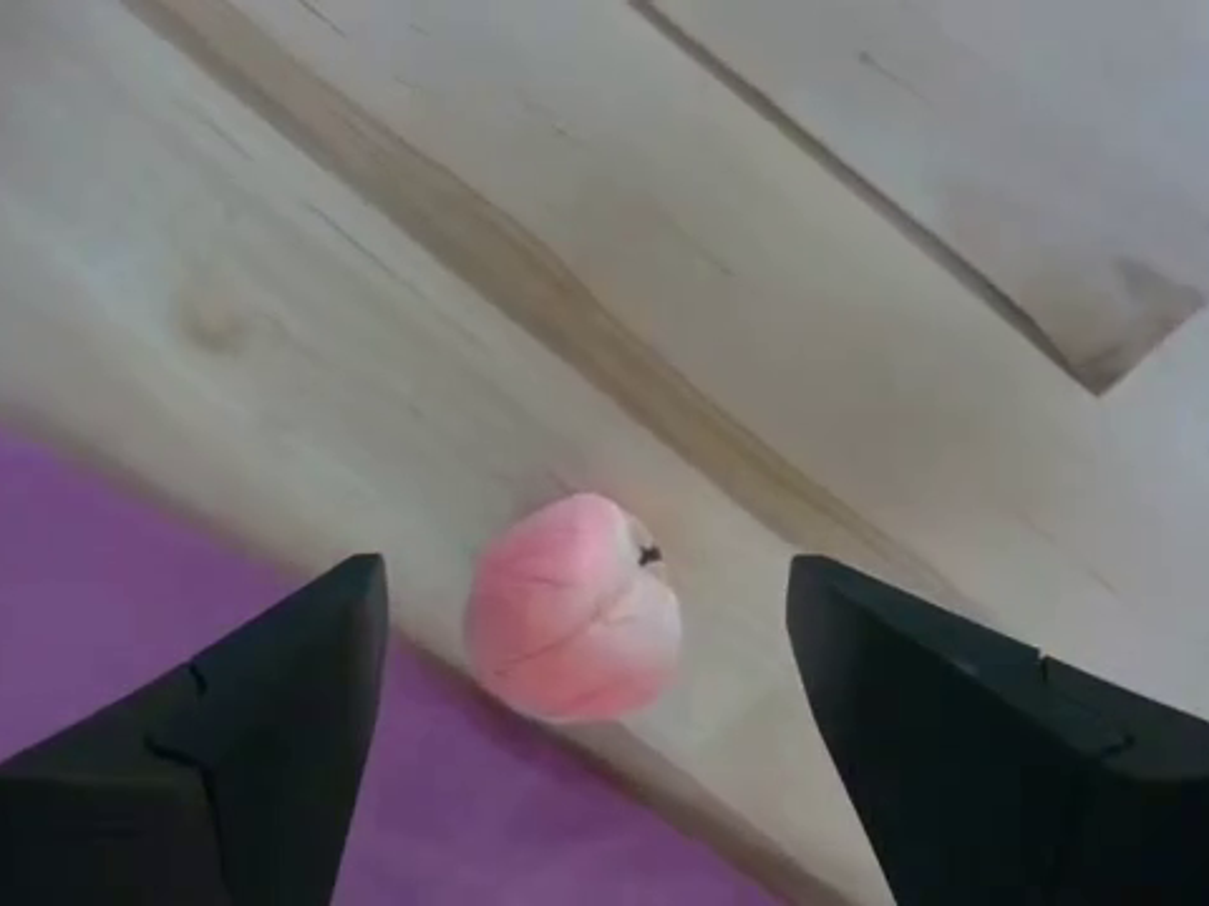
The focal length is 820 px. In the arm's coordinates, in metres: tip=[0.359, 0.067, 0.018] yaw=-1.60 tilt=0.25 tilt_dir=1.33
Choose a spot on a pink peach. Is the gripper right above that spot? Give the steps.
Pink peach: at (573, 607)
Going straight down, the gripper lands at: (627, 564)
Gap right in the picture ≈ -0.007 m
Gap up in the picture ≈ -0.005 m
Picture right, in the arm's axes = (cos(yaw), sin(yaw)) = (cos(-1.60), sin(-1.60)) = (-0.029, -1.000)
Picture up, in the arm's axes = (-sin(yaw), cos(yaw)) = (1.000, -0.029)
Move = gap right × picture right + gap up × picture up = -0.007 × (-0.029, -1.000) + (-0.005) × (1.000, -0.029) = (-0.005, 0.007) m
New position = tip + move = (0.359, 0.067) + (-0.005, 0.007) = (0.354, 0.074) m
Distance to move = √((-0.005)² + 0.007²) = 0.009 m
Lined up (within 0.02 m)? 0.009 < 0.02, so yes
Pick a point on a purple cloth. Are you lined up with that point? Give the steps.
Purple cloth: at (34, 605)
Going straight down, the gripper lands at: (627, 564)
Gap right in the picture ≈ -0.109 m
Gap up in the picture ≈ -0.021 m
Picture right, in the arm's axes = (cos(yaw), sin(yaw)) = (cos(-1.60), sin(-1.60)) = (-0.029, -1.000)
Picture up, in the arm's axes = (-sin(yaw), cos(yaw)) = (1.000, -0.029)
Move = gap right × picture right + gap up × picture up = -0.109 × (-0.029, -1.000) + (-0.021) × (1.000, -0.029) = (-0.018, 0.110) m
New position = tip + move = (0.359, 0.067) + (-0.018, 0.110) = (0.341, 0.177) m
Distance to move = √((-0.018)² + 0.110²) = 0.111 m
Lined up (within 0.02 m)? 0.111 ≥ 0.02, so no
